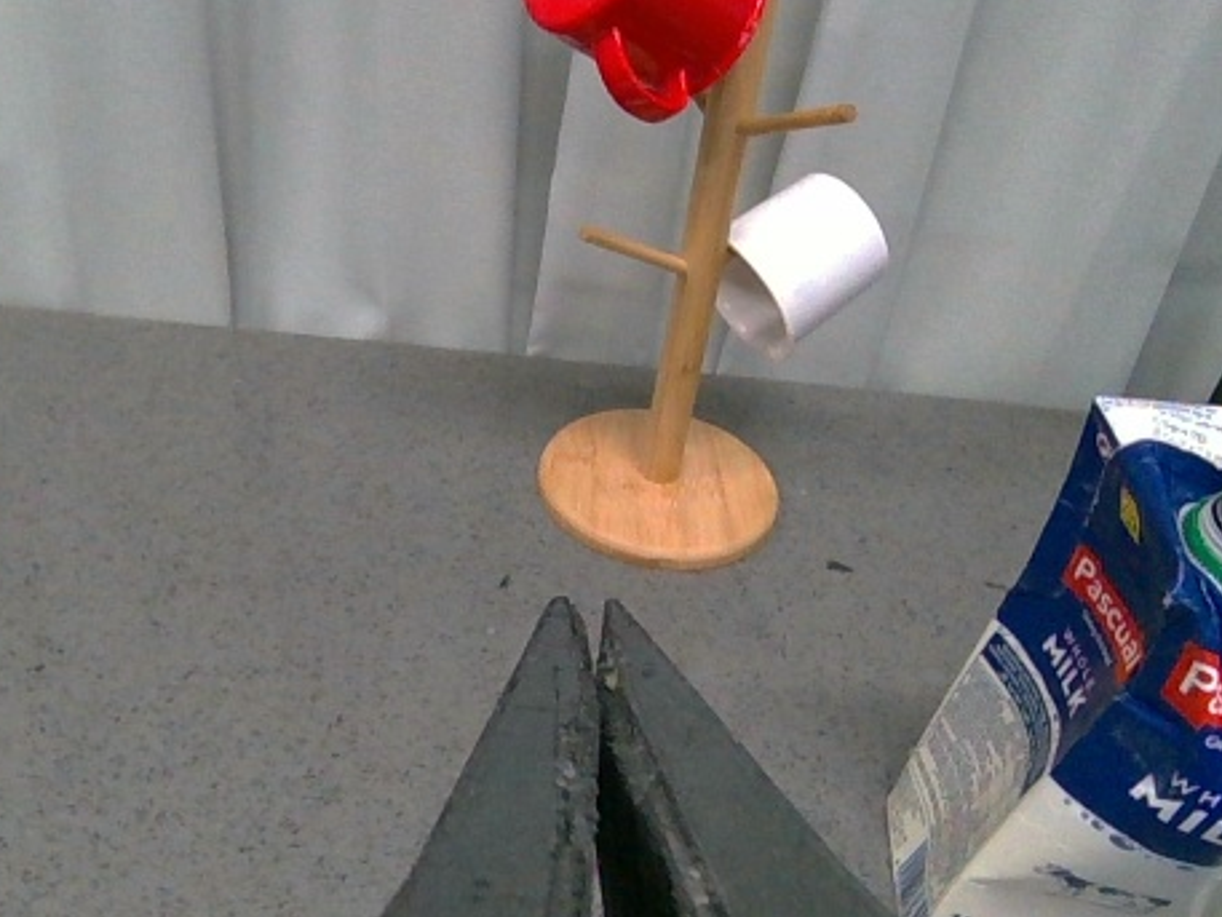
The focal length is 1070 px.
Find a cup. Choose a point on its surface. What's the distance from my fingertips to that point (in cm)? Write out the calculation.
Where the fingertips would meet: at (580, 636), depth ≈ 10.2 cm
Cup: at (808, 249), depth ≈ 49.9 cm
Forward = object depth - fingertip depth = 49.9 - 10.2 = 39.7 cm
Right of the fingertips ≈ 14.7 cm
Down from the fingertips ≈ -10.8 cm
Total distance = √(forward² + right² + down²) = √(39.7² + 14.7² + (-10.8)²) = 43.7 cm
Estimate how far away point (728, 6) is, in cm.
40.3
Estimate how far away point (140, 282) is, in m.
0.703
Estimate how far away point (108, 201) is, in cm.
67.3
